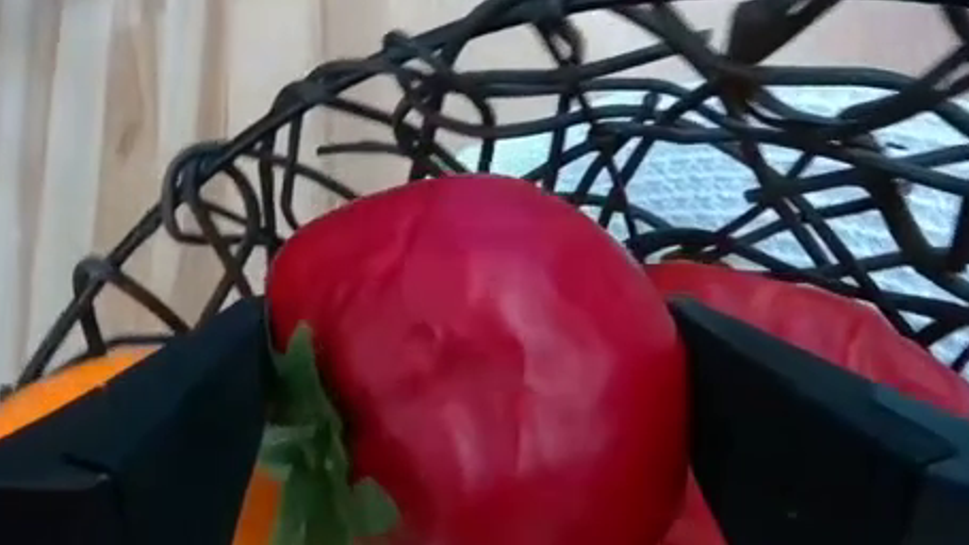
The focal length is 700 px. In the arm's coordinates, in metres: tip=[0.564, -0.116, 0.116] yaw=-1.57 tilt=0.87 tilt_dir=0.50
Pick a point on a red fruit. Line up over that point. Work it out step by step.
Red fruit: at (473, 369)
Spot straight below the gripper: (488, 343)
Error right in the image ≈ 0.009 m (measured parallel to the ground, though from here the point appears left of the landing spot)
Error up in the image ≈ -0.008 m
Image right, in the arm's axes = (cos(yaw), sin(yaw)) = (cos(-1.57), sin(-1.57)) = (0.001, -1.000)
Image up, in the arm's axes = (-sin(yaw), cos(yaw)) = (1.000, 0.001)
Move = error right × image right + error up × image up = 0.009 × (0.001, -1.000) + (-0.008) × (1.000, 0.001) = (-0.008, -0.009) m
Goal = tip + move = (0.564, -0.116) + (-0.008, -0.009) = (0.556, -0.125) m
Length of the move = √((-0.008)² + (-0.009)²) = 0.012 m
Lined up already (within 0.02 m)? 0.012 < 0.02, so yes
